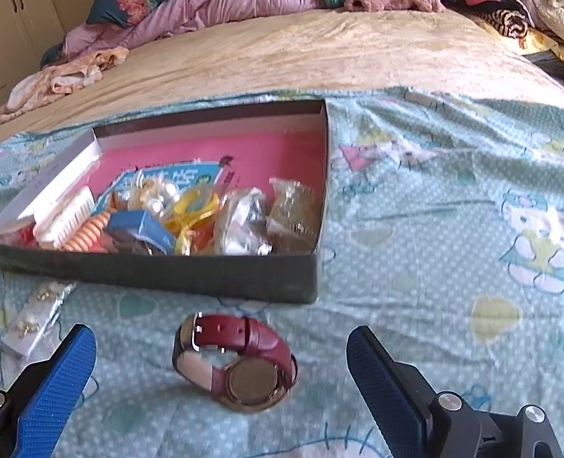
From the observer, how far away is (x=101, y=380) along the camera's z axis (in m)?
0.171

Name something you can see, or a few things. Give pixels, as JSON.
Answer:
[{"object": "red-strapped wristwatch", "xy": [234, 362]}]

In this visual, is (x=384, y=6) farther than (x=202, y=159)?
Yes

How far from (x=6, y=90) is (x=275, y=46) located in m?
2.275

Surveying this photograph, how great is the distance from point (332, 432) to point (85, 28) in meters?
1.632

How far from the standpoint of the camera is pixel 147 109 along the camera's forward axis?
0.496 meters

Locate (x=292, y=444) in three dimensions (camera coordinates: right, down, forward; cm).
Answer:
(0.9, 10.3, 14.2)

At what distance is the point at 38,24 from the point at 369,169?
9.920ft

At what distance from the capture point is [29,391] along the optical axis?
0.203 feet

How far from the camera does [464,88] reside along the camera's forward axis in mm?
452

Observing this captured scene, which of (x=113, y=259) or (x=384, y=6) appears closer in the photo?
(x=113, y=259)

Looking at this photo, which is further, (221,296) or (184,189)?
(184,189)

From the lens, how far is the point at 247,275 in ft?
0.619

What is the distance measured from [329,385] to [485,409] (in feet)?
0.284

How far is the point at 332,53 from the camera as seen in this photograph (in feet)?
2.089

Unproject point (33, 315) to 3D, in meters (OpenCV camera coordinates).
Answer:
(-0.181, 0.065, 0.197)

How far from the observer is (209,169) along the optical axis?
0.318 m

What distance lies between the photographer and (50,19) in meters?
1.991
